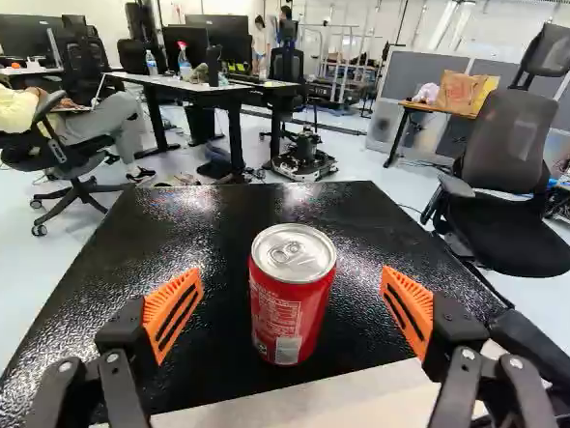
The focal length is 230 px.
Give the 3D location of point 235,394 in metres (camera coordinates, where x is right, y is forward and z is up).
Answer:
(-0.036, 0.162, -0.131)

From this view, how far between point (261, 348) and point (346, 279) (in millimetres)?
127

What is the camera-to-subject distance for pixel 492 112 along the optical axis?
1044mm

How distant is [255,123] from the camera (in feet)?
13.857

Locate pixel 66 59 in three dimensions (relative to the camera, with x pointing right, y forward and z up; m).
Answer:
(-2.039, 2.181, 1.441)

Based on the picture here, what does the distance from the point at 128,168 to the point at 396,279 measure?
89.78 inches

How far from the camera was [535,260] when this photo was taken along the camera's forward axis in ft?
2.793

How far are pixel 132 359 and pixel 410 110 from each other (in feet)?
10.294

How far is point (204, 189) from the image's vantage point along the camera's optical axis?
0.409 meters

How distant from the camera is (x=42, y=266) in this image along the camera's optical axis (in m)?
1.236

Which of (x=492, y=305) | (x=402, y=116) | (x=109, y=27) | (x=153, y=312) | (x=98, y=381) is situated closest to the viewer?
(x=98, y=381)

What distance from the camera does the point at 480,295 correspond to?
0.251 m

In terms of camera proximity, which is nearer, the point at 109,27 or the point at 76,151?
the point at 76,151

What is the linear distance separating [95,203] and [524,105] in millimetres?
2447

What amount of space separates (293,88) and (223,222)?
2107 millimetres

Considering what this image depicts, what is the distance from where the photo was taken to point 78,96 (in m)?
2.162

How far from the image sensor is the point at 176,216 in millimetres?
337

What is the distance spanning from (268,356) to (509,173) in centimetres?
147.0

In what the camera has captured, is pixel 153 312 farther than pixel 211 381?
No

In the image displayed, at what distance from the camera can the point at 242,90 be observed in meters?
1.703

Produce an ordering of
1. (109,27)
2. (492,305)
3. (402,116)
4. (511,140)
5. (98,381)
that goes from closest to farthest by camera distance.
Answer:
(98,381)
(492,305)
(511,140)
(402,116)
(109,27)

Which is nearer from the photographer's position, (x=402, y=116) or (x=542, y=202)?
(x=542, y=202)

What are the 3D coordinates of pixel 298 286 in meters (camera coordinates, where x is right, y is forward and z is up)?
(0.008, 0.129, -0.041)
